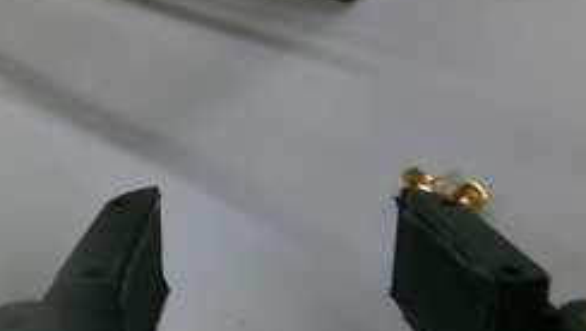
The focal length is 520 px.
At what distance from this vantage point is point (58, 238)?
0.175 metres

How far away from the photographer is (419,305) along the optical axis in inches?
3.64

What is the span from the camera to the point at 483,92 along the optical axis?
0.183 meters

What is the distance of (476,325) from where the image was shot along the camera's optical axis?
0.074m

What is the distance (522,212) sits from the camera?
15.4 cm

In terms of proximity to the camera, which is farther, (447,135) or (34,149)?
(34,149)

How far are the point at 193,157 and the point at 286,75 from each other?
49 millimetres

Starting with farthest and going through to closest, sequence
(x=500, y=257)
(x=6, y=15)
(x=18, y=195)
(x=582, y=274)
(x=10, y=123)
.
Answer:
1. (x=6, y=15)
2. (x=10, y=123)
3. (x=18, y=195)
4. (x=582, y=274)
5. (x=500, y=257)

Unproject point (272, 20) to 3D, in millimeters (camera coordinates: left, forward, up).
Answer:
(9, 225, 61)

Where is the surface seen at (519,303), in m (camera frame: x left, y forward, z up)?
(-0.030, 0.071, -0.018)

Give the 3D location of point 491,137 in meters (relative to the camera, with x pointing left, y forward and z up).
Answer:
(-0.061, 0.171, 0.008)

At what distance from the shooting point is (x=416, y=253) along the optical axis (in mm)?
93

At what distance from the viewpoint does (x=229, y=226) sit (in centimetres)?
16.6

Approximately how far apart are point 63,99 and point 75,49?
34mm

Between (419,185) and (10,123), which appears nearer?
(419,185)

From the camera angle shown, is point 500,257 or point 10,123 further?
point 10,123

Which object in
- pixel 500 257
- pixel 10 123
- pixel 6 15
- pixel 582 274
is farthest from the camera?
pixel 6 15

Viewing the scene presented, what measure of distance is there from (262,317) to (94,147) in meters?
0.101

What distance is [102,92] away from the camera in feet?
0.714

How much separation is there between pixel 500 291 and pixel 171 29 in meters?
0.199

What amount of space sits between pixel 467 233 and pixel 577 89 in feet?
0.386

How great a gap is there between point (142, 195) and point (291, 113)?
3.93 inches

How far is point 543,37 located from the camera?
0.193m
